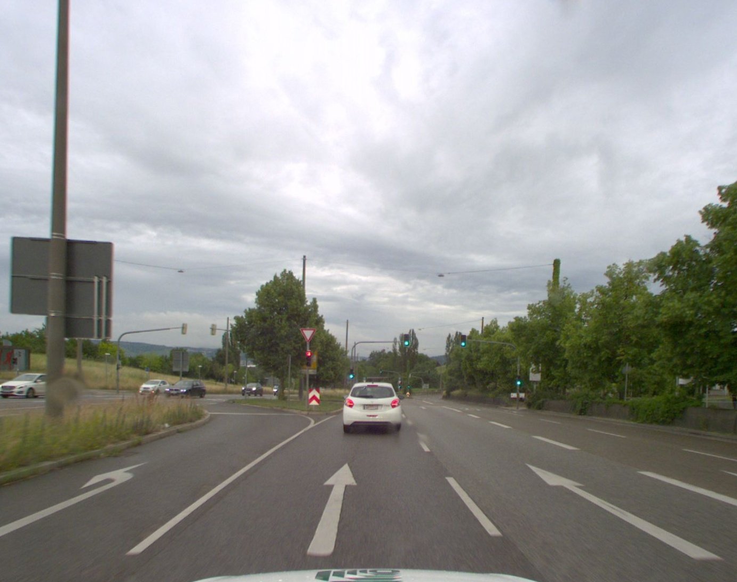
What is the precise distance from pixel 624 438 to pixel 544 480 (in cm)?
895

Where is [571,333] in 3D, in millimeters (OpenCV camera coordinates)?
(11754, 2573, 30577)

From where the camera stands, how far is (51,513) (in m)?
5.51

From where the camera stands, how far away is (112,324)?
12.4 metres

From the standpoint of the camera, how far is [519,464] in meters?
8.93

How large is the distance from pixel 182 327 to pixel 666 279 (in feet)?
130

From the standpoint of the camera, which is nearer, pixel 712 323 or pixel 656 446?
pixel 656 446

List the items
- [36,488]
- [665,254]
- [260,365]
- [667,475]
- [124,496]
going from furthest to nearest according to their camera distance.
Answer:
[260,365] → [665,254] → [667,475] → [36,488] → [124,496]

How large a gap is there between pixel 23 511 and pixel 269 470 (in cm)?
357

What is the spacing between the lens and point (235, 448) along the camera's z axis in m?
11.0

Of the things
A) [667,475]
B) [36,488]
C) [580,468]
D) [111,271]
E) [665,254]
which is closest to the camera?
[36,488]

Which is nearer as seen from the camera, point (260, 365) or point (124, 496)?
point (124, 496)

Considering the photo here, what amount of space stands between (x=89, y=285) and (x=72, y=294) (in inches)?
17.4

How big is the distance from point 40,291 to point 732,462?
1557cm

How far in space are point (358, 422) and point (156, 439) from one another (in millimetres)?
5178

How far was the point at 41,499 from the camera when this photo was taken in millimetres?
6231

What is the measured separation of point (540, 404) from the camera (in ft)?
124

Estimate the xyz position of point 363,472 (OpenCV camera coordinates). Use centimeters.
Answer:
(-9, 293, 811)

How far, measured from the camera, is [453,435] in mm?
13986

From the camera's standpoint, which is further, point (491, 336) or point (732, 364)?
point (491, 336)

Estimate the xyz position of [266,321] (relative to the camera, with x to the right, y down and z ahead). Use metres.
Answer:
(-7.56, 2.29, 37.78)

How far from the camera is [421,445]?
457 inches

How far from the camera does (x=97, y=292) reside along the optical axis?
12.4m
